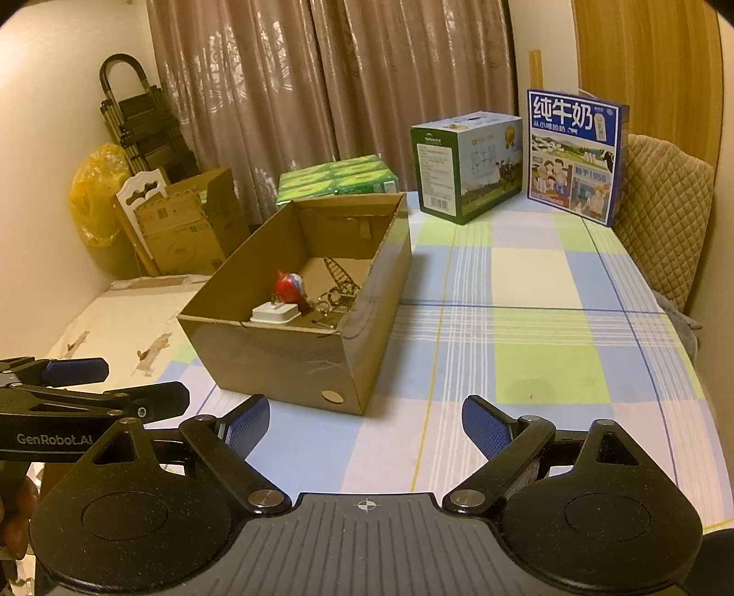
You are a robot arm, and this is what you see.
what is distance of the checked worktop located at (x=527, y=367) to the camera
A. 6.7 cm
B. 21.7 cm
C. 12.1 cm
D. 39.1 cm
D
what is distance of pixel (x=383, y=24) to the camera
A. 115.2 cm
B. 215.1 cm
A
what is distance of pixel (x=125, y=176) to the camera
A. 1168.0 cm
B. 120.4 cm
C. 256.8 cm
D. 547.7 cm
B
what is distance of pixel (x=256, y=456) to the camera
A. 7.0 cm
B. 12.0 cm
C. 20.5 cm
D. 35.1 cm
D
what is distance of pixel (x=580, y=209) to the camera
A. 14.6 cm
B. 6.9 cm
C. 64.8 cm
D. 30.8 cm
C
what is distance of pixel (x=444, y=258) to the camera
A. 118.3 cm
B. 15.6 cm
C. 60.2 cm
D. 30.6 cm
C
